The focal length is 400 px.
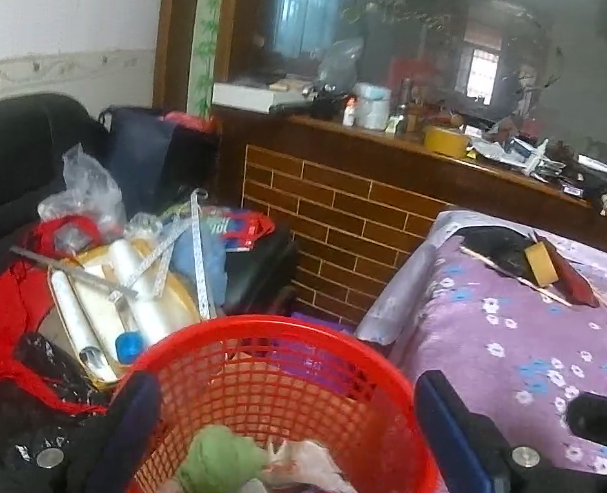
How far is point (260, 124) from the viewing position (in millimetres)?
1089

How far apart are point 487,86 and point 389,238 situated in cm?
51.3

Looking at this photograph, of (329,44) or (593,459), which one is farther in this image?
(329,44)

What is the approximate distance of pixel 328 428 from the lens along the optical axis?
307mm

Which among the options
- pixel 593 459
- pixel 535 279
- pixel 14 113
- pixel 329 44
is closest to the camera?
pixel 593 459

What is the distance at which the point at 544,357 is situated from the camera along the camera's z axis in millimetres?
373

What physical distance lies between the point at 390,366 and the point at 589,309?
16.93 inches

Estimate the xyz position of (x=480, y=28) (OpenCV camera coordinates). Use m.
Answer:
(0.488, -0.606, 0.895)

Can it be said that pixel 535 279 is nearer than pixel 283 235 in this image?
Yes

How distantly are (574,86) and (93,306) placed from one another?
50.86 inches

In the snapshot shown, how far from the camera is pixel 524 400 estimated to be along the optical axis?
0.311 meters

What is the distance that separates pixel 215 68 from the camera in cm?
109.8

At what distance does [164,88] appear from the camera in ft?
3.936

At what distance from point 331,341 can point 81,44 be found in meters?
1.329

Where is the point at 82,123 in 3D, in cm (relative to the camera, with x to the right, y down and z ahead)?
(-60.3, -34.8, 93.4)

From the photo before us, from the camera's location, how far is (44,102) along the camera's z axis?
863 mm

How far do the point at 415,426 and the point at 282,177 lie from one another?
3.060ft

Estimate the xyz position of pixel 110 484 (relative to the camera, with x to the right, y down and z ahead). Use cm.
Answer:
(-4.3, 5.3, 6.9)

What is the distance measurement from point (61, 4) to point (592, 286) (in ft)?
5.176

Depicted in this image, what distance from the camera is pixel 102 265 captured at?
761mm

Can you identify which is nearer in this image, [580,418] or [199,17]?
[580,418]

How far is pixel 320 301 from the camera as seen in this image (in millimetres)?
1187

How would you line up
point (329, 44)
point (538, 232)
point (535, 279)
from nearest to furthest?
1. point (535, 279)
2. point (538, 232)
3. point (329, 44)
